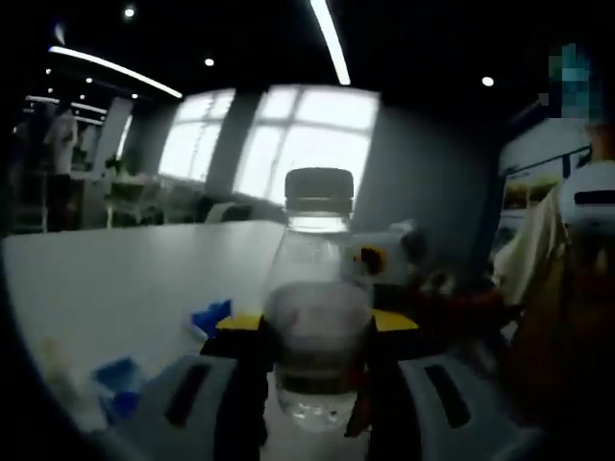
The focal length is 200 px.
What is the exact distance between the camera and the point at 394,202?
2.148 m

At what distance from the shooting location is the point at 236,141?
2701 mm

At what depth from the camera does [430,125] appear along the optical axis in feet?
6.421

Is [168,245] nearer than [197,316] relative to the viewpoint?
No

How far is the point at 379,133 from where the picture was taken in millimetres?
2162

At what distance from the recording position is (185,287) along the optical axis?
1.629 feet

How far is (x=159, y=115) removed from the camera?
10.680 ft

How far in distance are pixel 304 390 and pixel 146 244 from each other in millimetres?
899

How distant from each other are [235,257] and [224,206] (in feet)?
2.350

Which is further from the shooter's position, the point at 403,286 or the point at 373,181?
the point at 373,181

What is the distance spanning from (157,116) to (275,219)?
166.96 inches

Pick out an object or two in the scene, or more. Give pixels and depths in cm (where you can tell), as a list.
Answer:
- dark cap (319, 186): 8.2 cm
- white table (126, 279)

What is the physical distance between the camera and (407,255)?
175mm

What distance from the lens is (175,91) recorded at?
257.3 cm

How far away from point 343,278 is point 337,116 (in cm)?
262.5

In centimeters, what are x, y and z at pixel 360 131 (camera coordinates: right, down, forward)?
(54.3, -112.5, 222.6)

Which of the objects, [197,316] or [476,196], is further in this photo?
[476,196]

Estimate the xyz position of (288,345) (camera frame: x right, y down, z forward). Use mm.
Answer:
(-12, 53, 78)
